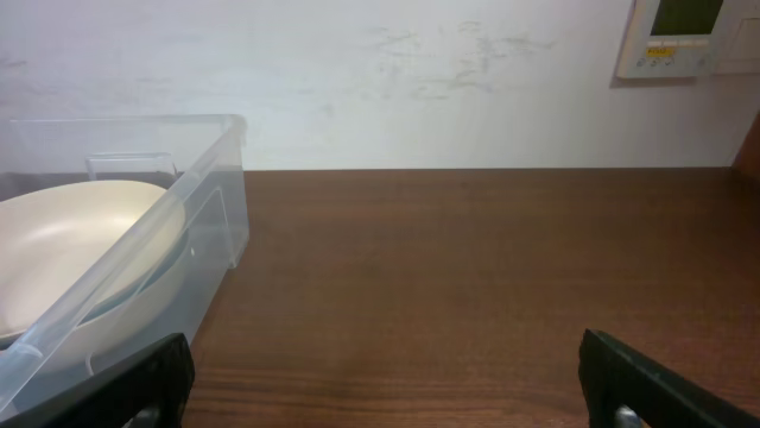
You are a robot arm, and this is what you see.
| the container seen at (175, 153) lateral offset from jaws | 0.224m to the left. |
